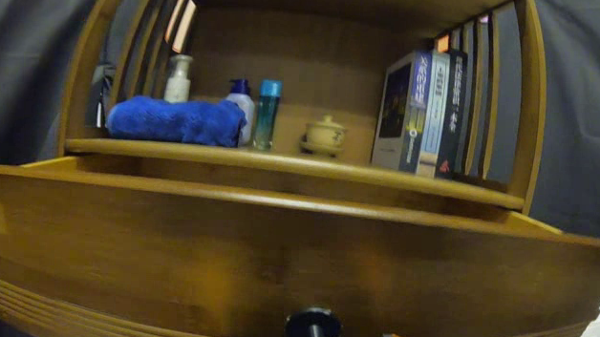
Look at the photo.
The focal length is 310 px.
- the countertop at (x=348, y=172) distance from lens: 0.299m
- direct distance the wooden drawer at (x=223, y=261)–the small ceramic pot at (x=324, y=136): 0.477m
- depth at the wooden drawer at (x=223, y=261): 0.138m
